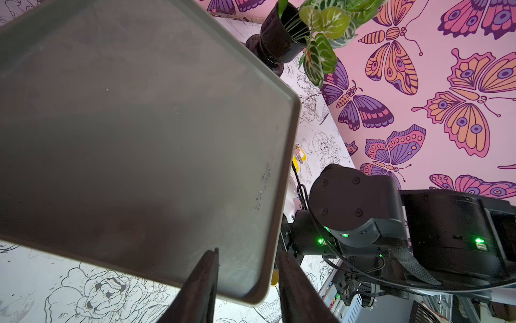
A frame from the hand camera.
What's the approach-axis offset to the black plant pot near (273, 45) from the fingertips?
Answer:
Close to 343 mm.
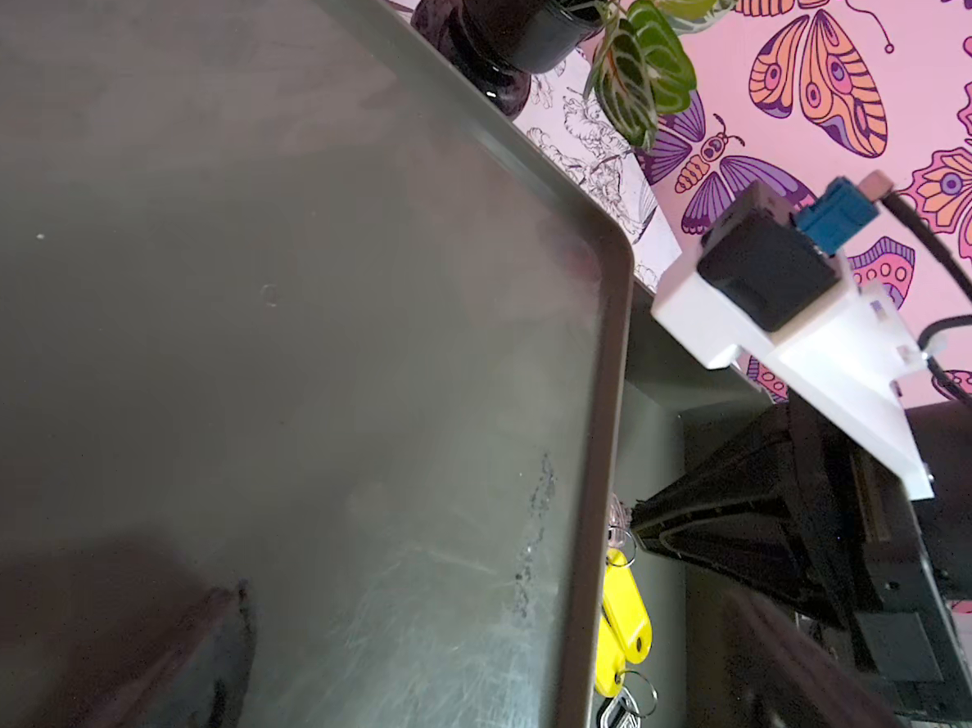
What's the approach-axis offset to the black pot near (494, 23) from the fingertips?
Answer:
Close to 335 mm.
